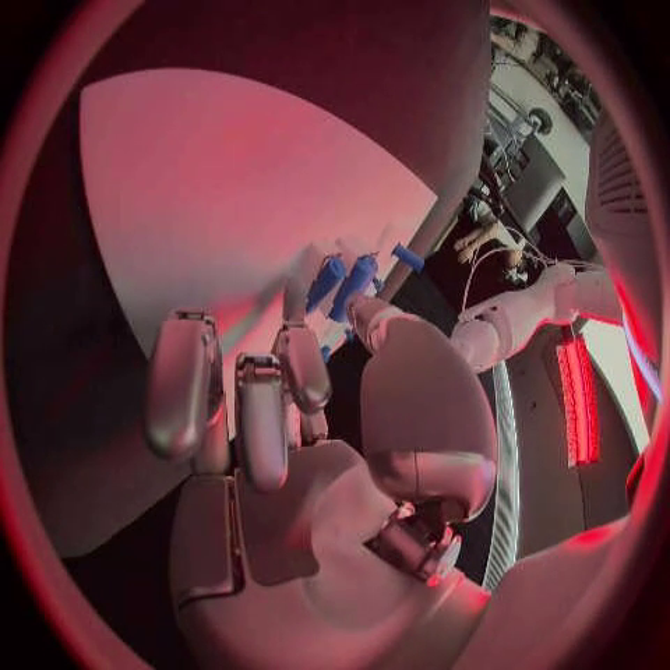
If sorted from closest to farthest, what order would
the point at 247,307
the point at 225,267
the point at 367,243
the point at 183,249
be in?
the point at 183,249 → the point at 225,267 → the point at 247,307 → the point at 367,243

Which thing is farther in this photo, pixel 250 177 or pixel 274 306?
pixel 274 306

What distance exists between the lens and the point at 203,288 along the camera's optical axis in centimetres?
8.1

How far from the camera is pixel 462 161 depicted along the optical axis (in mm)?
230

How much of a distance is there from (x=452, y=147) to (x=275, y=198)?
24.9 cm

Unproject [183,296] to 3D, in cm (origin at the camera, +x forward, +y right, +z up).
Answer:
(7.4, -7.1, 1.5)

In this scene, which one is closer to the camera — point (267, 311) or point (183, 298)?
point (183, 298)

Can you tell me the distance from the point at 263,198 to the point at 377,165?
8.6cm

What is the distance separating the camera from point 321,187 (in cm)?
9.4

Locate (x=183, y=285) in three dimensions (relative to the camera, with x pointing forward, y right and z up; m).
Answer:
(0.071, -0.068, 0.018)

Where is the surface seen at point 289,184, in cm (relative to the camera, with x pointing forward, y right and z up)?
(7.9, -1.9, 5.8)

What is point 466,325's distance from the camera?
32.0cm

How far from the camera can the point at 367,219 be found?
153 millimetres

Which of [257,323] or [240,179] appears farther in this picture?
[257,323]

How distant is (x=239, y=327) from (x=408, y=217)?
0.227 metres

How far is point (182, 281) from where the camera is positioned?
69 millimetres

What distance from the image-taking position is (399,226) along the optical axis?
0.722 feet

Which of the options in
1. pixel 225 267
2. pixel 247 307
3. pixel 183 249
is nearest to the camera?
pixel 183 249

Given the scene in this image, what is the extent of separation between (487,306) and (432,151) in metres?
0.311

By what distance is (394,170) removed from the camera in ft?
0.416

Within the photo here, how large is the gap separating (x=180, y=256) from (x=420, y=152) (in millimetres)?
195

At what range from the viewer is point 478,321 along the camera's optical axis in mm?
308

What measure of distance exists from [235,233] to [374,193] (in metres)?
0.110
